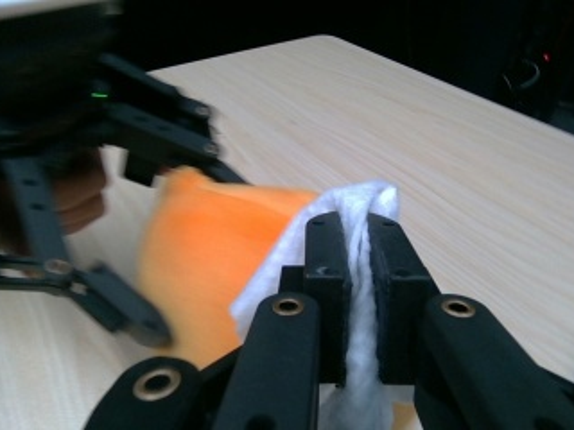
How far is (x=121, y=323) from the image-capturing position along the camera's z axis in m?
0.140

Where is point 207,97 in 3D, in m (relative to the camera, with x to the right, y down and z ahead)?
(-0.099, -0.147, 0.493)

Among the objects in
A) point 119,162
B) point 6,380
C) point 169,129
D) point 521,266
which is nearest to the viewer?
point 169,129

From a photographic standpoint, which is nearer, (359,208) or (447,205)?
(359,208)

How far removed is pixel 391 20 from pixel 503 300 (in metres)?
1.357

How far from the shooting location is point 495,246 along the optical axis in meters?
0.303

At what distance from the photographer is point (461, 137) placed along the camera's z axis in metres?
0.435

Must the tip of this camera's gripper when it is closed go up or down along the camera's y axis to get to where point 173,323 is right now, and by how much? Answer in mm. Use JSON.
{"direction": "down", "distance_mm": 31}

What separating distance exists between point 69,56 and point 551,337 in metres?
0.300

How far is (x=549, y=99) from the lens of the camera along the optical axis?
4.687ft

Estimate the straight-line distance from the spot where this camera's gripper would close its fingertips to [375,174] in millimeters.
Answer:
276

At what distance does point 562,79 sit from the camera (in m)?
1.394

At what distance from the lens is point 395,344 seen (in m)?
0.074

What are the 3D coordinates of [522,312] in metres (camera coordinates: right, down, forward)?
(0.161, 0.067, 0.256)

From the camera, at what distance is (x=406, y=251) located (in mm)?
81

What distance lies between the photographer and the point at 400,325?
0.240 feet

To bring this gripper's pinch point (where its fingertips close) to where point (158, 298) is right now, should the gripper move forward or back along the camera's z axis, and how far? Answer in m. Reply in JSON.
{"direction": "forward", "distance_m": 0.037}

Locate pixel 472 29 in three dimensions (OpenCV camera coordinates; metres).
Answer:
(0.698, -0.697, 1.416)

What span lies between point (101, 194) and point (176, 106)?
0.065 m

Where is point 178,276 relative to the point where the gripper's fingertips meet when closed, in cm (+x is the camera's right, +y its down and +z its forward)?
(-5.5, 1.6, 3.2)

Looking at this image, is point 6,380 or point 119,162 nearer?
point 6,380

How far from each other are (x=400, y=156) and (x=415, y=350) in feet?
1.154

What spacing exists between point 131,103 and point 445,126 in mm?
375

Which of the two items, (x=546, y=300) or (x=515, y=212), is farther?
(x=515, y=212)

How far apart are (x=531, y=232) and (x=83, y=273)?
330mm

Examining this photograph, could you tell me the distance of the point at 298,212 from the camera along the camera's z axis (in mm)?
122

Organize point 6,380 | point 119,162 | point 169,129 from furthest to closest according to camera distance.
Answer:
point 119,162, point 6,380, point 169,129
